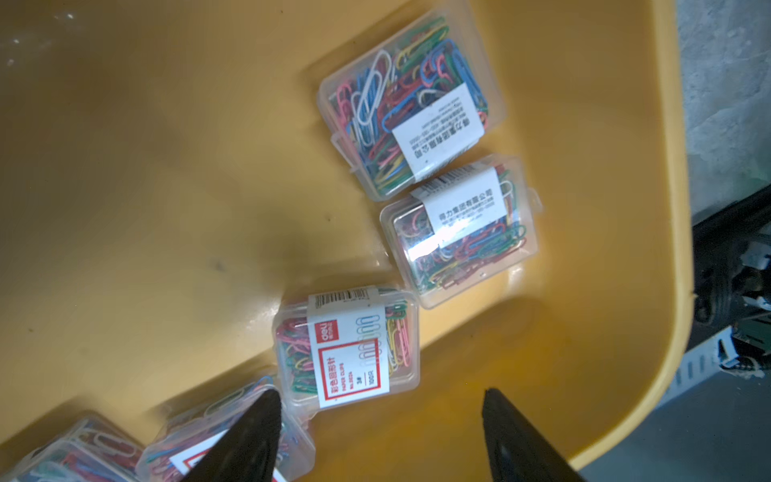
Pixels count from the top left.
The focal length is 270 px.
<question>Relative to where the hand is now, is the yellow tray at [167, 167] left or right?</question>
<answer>Left, judging by the image.</answer>
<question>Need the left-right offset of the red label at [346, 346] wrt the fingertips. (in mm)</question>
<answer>It comes to 16 mm to the left.</answer>
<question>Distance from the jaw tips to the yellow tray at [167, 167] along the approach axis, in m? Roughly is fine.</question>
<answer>0.06 m in the pointing direction.</answer>
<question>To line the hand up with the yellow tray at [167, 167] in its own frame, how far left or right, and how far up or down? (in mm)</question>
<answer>It's 95 mm to the left and 63 mm up.</answer>
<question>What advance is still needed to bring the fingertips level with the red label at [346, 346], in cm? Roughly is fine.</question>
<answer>3 cm or so.</answer>
